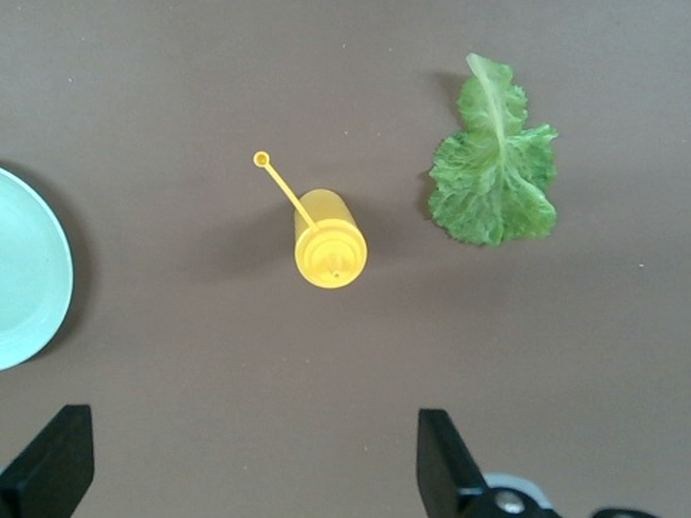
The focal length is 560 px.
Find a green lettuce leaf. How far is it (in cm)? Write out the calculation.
Position in the image: (491, 173)
Opposite edges: (492, 245), (495, 62)
Size in the image = √((495 − 492)² + (245 − 62)²) = 183 px
Physical size ≈ 15.9 cm
Depth = focal length × physical size / size in the image = 560 × 15.9 / 183 = 48.7 cm
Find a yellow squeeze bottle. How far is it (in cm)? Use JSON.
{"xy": [329, 252], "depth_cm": 35.6}
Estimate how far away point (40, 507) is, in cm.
11.9
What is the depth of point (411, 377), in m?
0.532
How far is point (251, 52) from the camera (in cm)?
47.2
